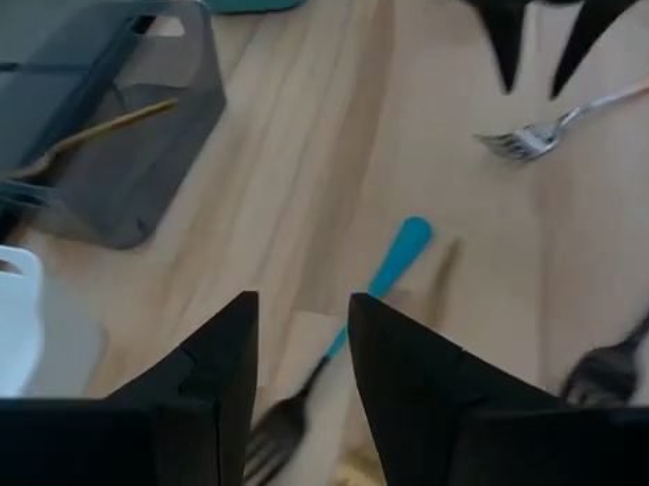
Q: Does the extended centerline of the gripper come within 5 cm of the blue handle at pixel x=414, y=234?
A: No
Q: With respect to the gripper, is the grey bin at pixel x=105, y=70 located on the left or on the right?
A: left
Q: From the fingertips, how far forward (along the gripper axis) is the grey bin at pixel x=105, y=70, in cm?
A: 37.4
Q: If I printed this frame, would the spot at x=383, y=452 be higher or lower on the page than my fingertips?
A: Lower
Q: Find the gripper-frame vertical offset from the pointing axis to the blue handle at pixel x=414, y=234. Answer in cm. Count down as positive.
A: 4.1
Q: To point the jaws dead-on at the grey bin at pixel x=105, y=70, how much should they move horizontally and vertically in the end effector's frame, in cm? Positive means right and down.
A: [-17.4, -6.1]
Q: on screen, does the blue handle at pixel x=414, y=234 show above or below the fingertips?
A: Above
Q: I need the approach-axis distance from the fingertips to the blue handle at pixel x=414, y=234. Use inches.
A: 7.0
